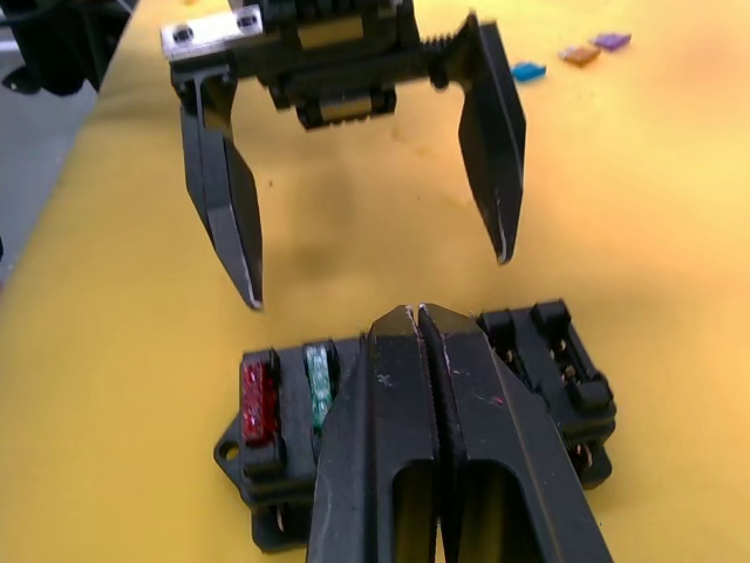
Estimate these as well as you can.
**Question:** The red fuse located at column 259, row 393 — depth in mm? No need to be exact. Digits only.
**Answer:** 116

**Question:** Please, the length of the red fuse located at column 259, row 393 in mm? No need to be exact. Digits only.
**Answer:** 22

